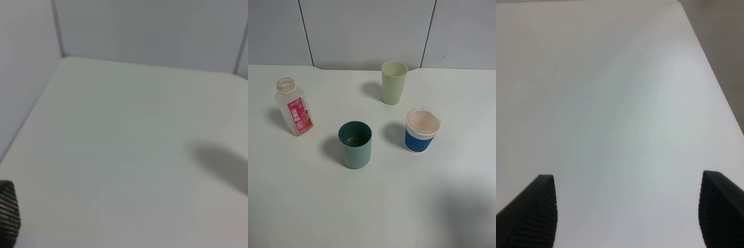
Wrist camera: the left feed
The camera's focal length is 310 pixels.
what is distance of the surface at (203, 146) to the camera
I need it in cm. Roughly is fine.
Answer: ~53 centimetres.
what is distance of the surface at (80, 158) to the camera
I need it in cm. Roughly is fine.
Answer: ~51 centimetres.
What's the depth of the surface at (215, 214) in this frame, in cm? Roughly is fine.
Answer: ~44 centimetres.
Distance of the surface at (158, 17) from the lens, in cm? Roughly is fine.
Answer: ~66 centimetres.
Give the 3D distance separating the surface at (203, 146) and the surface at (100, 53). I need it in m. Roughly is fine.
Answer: ~0.34 metres.
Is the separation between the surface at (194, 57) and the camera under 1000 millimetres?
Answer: Yes.
